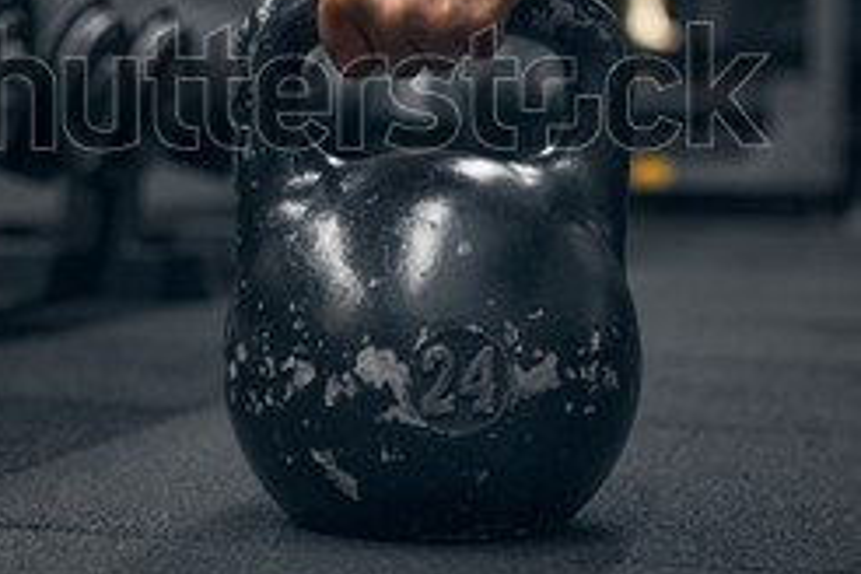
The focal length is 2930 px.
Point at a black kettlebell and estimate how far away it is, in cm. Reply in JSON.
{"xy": [439, 285], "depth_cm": 139.6}
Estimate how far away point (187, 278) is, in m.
2.665
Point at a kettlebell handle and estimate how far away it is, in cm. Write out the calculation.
Pixel: (533, 22)
Endpoints: (246, 75), (624, 106)
Span in pixels = √((624 − 246)² + (106 − 75)²) = 379 px
Physical span ≈ 18.7 cm
Distance = focal length × physical span ÷ span in pixels = 2930 × 18.7 ÷ 379 = 144.6 cm
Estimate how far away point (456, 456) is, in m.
1.402
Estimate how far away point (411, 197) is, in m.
1.412
